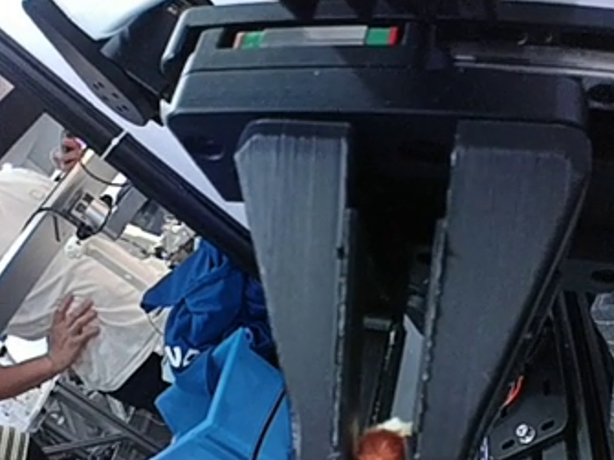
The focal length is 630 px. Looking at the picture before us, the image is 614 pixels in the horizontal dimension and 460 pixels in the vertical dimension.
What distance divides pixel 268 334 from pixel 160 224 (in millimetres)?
522

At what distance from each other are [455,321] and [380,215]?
0.029m

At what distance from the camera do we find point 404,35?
0.327ft

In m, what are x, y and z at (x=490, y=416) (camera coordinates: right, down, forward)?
(0.027, 0.028, 0.088)

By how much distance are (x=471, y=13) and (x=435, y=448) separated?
7.0cm

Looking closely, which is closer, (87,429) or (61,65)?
(61,65)

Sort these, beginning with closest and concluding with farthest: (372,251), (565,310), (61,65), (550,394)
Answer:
1. (372,251)
2. (550,394)
3. (565,310)
4. (61,65)

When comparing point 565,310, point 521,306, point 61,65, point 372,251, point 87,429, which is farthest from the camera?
point 87,429

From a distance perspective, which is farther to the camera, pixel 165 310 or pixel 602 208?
pixel 165 310

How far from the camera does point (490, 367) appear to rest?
8.5cm

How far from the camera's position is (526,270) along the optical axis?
84mm

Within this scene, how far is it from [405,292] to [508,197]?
42mm

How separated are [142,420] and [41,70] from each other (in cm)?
323.7

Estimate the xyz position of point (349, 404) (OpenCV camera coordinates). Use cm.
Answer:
(0.6, 2.6, 9.0)

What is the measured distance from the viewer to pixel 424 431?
0.282ft

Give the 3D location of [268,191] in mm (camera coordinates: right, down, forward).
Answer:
(-6, -6, 96)

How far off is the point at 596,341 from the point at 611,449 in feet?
0.319

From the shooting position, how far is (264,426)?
2.118 ft

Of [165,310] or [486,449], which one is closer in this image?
[486,449]

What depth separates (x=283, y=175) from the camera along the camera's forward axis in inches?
3.77

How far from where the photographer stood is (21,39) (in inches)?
25.11

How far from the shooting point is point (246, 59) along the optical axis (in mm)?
105

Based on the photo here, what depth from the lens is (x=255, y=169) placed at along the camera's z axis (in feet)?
0.320
